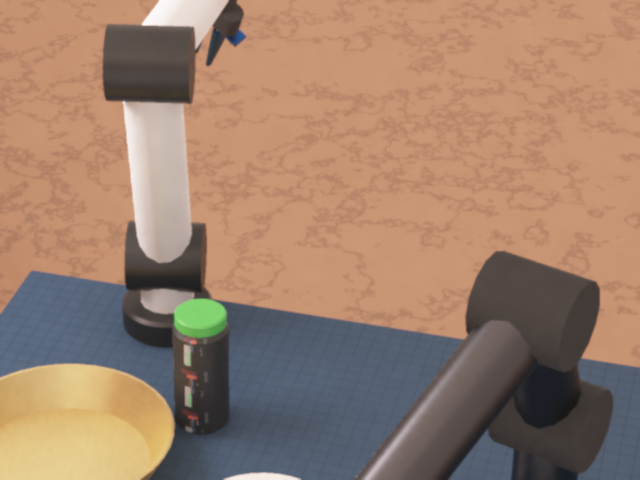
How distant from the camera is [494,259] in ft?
5.608

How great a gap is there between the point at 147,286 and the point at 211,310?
18.4 cm

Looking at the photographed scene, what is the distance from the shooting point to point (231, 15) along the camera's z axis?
2492mm

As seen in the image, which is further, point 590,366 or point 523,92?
point 523,92

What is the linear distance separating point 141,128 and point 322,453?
1.318ft

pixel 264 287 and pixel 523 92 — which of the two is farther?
pixel 523 92

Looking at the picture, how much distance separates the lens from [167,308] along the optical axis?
2.244 metres

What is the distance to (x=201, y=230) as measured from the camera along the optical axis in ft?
7.273

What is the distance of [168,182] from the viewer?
2100mm

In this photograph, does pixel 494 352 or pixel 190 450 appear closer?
pixel 494 352

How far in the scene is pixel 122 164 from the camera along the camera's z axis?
4.046 m

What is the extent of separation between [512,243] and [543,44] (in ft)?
2.955

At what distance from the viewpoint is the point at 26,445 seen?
2.084 m

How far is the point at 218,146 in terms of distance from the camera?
411.9 cm

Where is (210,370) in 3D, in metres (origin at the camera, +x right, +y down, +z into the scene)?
(-0.117, 0.140, 2.062)

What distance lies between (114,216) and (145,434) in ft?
5.915

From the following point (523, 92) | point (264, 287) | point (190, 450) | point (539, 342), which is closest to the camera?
point (539, 342)

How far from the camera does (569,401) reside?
1.786 meters

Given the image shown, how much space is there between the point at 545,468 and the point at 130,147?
576 mm

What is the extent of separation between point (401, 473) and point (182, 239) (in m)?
0.605

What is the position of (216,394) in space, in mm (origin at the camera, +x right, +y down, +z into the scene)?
(-112, 167, 2083)

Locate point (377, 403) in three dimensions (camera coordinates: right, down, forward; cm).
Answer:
(6.5, 18.4, 216.7)

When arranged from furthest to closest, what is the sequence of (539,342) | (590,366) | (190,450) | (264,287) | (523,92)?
(523,92)
(264,287)
(590,366)
(190,450)
(539,342)
